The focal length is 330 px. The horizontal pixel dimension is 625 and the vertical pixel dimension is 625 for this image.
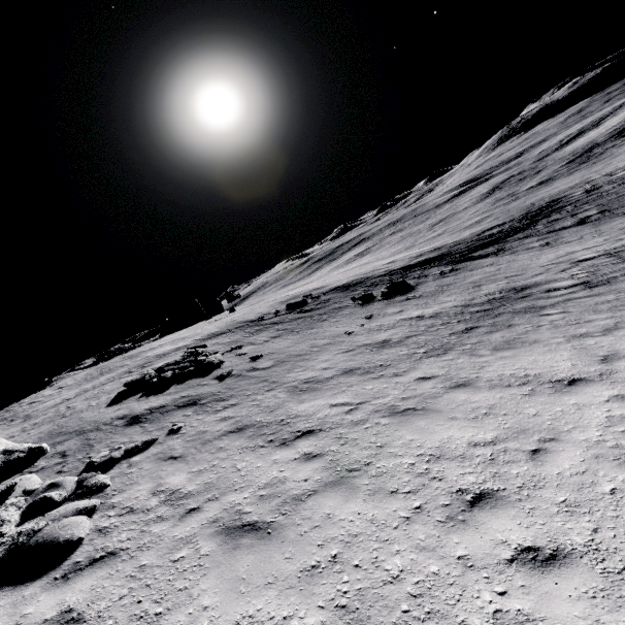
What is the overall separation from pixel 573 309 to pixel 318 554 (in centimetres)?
1217

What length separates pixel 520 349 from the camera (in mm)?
9769

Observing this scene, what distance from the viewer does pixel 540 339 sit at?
10020 millimetres

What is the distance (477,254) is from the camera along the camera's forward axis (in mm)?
27194

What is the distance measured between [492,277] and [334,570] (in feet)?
65.6

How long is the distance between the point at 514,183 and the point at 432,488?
211 feet

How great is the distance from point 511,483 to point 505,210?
41550 mm

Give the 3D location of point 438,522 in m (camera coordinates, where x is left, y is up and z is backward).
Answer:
(-1.68, -2.79, -4.45)

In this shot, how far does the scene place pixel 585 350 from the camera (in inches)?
339

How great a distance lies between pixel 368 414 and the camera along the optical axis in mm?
8101

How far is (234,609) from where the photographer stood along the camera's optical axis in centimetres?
395

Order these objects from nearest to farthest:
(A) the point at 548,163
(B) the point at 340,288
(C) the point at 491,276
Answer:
(C) the point at 491,276
(B) the point at 340,288
(A) the point at 548,163

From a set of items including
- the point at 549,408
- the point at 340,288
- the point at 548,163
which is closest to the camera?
the point at 549,408

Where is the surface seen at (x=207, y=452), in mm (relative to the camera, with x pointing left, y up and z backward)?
(2632, -3512, -8292)

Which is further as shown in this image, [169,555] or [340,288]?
[340,288]

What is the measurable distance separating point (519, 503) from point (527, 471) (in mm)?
714

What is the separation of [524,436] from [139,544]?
267 inches

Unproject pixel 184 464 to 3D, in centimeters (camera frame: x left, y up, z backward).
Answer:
(310, -368, -797)

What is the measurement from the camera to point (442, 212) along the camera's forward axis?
6631 centimetres

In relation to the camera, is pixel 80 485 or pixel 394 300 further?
pixel 394 300

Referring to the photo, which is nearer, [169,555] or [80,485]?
[169,555]

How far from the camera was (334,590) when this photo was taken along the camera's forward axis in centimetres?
387

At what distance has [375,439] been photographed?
6.89 meters
